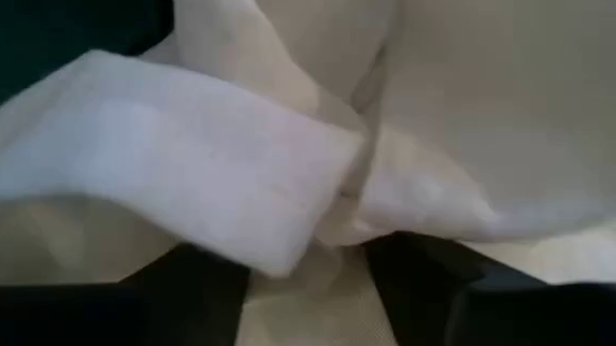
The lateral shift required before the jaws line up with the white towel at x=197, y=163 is 2.8 centimeters to the left.
